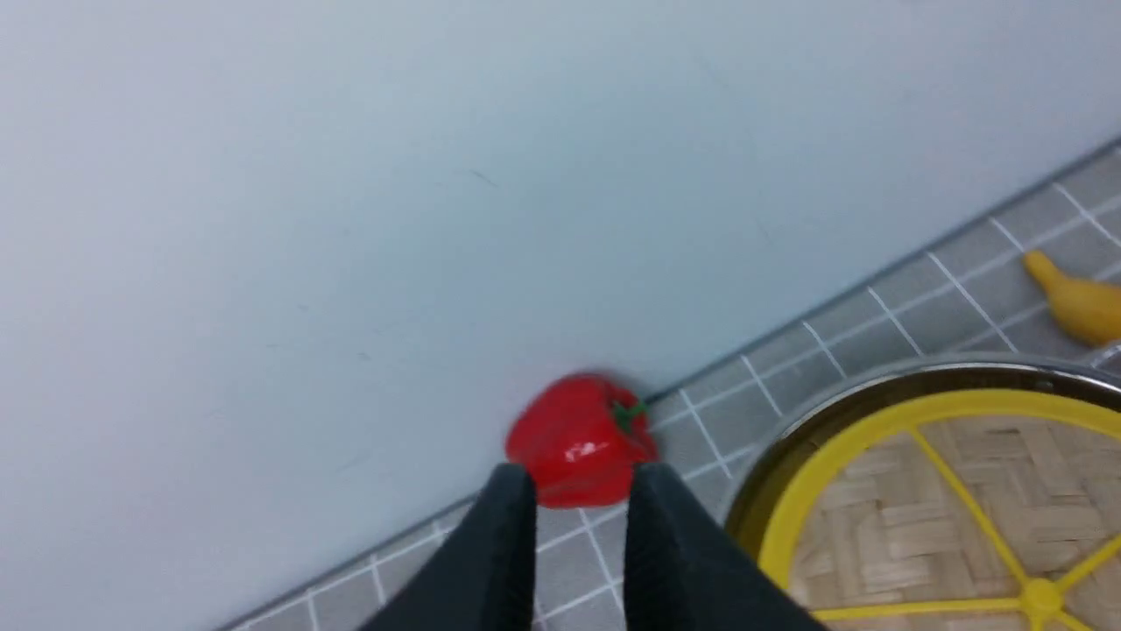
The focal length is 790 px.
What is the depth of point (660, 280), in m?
0.44
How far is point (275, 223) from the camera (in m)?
0.31
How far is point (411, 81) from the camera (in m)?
0.28
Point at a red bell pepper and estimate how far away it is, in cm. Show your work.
Pixel: (578, 441)
Endpoints: (547, 388), (622, 499)
Apparent size = sqrt((622 - 547)^2 + (499 - 388)^2) = 134 px
Physical size: about 7.9 cm
Depth = focal length * physical size / apparent size = 790 * 7.9 / 134 = 46.6 cm
